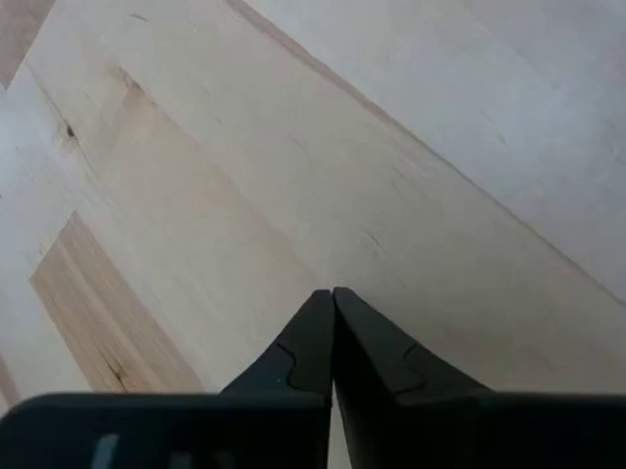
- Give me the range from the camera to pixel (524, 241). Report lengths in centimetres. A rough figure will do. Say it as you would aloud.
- Nine centimetres.
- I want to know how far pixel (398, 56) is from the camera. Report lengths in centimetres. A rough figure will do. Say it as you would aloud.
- Eleven centimetres.
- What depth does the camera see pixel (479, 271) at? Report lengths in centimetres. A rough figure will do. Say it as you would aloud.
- Ten centimetres.
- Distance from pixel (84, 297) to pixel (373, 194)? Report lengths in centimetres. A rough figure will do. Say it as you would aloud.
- Eleven centimetres.
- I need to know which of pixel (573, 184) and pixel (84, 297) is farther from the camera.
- Pixel (84, 297).
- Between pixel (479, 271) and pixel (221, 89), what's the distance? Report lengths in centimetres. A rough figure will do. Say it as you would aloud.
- Nine centimetres.
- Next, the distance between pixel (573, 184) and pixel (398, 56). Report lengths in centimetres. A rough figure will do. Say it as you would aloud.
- Five centimetres.
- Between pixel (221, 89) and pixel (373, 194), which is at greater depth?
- Pixel (221, 89).
